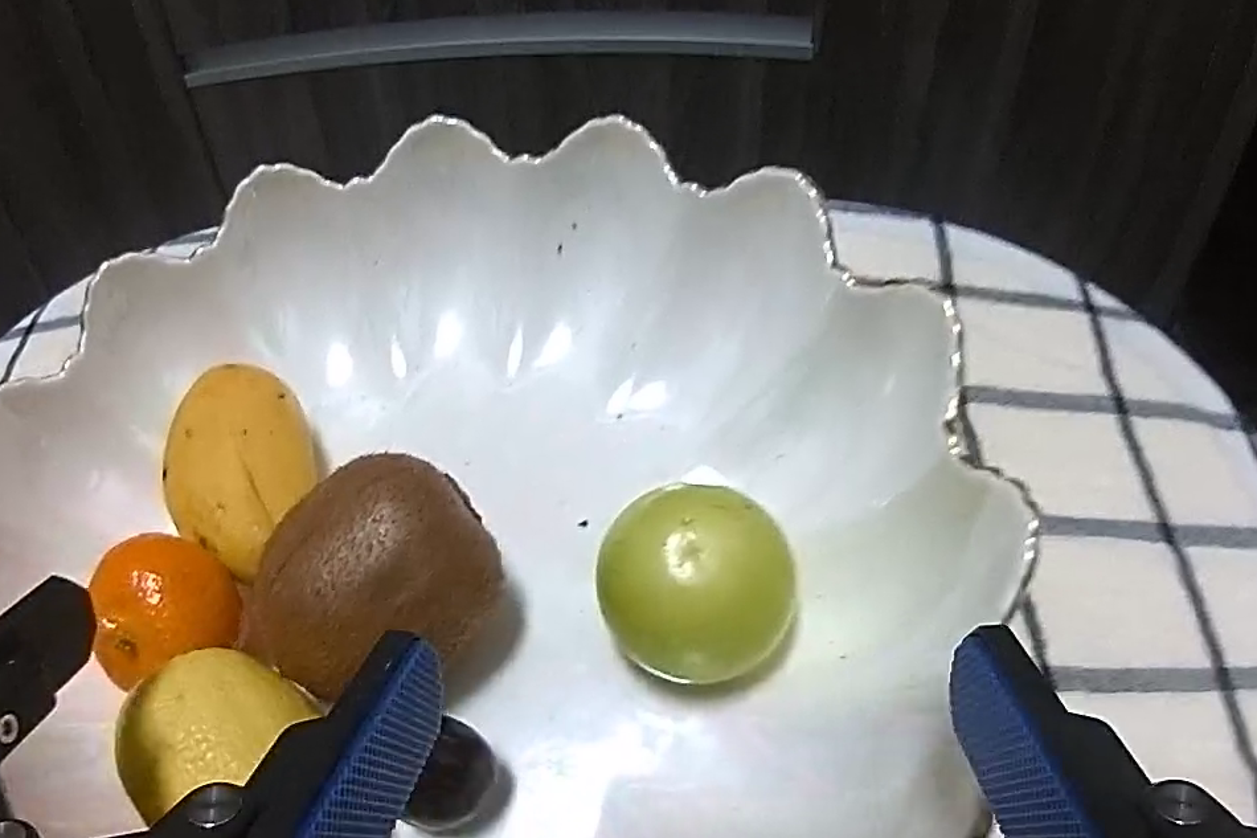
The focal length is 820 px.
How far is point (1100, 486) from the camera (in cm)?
24.9
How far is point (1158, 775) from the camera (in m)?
0.185
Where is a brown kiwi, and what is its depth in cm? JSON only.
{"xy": [384, 548], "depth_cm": 17.1}
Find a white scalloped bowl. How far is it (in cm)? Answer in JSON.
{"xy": [574, 327], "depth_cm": 27.0}
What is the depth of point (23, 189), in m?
0.712
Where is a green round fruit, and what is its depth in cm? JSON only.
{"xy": [692, 579], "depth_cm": 17.6}
